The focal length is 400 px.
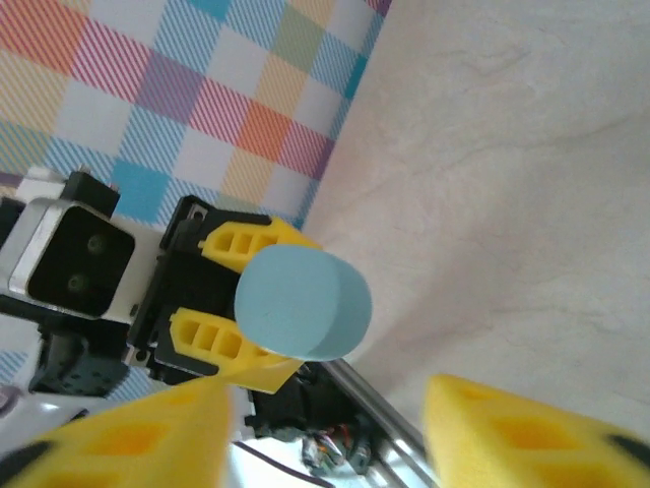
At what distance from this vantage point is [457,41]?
56.9cm

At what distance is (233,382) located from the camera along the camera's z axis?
0.546 feet

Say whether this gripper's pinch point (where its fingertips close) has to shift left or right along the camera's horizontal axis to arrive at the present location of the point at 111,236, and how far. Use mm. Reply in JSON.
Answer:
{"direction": "left", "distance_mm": 93}

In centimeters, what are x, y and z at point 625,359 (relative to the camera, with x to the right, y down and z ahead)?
(25.6, 9.6, 33.2)

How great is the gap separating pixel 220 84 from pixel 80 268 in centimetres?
58.6

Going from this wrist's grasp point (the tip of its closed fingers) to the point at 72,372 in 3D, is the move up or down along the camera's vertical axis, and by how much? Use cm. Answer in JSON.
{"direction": "down", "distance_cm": 5.6}

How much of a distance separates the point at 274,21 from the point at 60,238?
2.165 ft

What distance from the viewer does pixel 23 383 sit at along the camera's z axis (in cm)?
31.2

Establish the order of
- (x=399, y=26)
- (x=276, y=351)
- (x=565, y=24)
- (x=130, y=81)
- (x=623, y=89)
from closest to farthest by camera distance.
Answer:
(x=276, y=351) < (x=623, y=89) < (x=565, y=24) < (x=130, y=81) < (x=399, y=26)

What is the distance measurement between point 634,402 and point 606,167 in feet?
0.690

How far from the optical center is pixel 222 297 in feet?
0.743

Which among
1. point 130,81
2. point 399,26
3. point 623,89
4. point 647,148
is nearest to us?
point 647,148

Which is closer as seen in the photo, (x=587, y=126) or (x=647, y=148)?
(x=647, y=148)

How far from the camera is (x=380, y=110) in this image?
2.205 feet

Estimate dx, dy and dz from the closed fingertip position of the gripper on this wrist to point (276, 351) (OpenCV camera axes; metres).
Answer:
(-0.017, 0.002, 0.048)

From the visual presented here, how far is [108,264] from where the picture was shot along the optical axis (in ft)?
0.574

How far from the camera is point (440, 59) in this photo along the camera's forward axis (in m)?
0.588

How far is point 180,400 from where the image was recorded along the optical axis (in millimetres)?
79

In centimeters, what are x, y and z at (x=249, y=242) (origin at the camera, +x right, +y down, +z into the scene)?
(-3.4, -0.1, 19.3)

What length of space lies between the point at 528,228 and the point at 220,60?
539mm

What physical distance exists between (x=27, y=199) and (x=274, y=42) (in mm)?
622

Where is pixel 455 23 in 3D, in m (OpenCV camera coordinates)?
(0.199, -0.325, 0.581)

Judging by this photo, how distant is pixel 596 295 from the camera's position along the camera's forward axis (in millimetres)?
359

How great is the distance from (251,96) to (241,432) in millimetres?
540

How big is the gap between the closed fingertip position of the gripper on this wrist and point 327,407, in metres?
0.484

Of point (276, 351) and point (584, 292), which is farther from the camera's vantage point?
point (584, 292)

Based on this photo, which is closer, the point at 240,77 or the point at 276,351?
the point at 276,351
